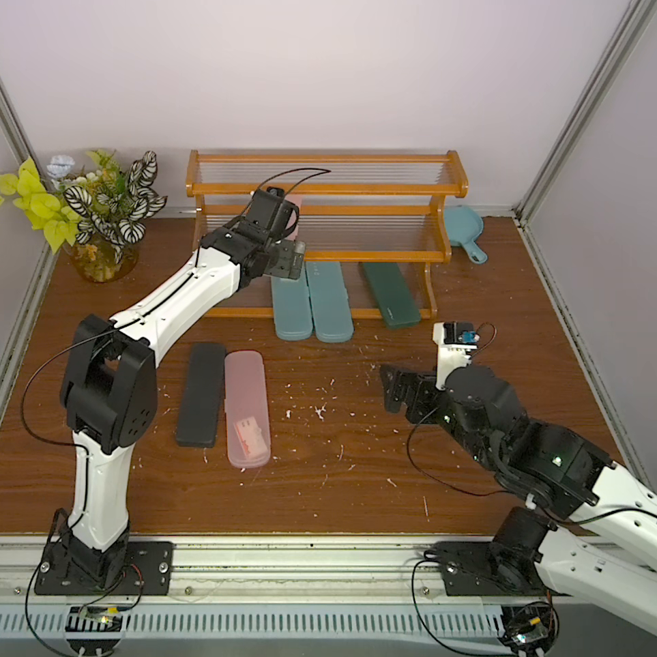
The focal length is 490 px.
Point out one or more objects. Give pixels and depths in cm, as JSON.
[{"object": "potted plant in vase", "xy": [93, 211], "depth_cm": 87.9}]
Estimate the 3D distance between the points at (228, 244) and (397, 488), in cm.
51.2
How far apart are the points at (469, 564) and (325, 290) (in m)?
0.522
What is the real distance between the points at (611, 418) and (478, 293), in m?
0.331
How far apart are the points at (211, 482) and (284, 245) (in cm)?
42.0
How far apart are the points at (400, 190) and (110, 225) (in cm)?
51.4
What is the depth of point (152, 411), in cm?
55.7
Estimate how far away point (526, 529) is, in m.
0.663
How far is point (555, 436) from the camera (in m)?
0.534
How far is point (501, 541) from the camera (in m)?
0.663
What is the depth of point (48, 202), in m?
0.905
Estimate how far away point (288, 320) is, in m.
0.990
